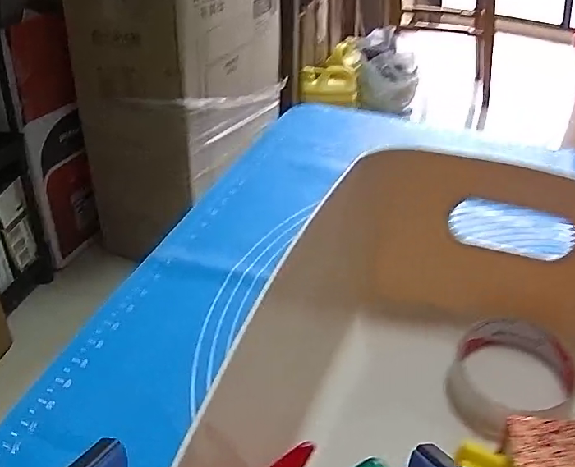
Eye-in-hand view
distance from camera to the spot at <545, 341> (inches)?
14.3 inches
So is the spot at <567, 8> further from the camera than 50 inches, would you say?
yes
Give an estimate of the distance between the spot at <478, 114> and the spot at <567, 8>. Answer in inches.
56.3 inches
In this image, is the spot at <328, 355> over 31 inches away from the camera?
no
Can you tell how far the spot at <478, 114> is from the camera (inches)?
74.4 inches
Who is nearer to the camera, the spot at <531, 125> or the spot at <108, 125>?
the spot at <108, 125>
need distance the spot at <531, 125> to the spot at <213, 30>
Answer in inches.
49.4 inches
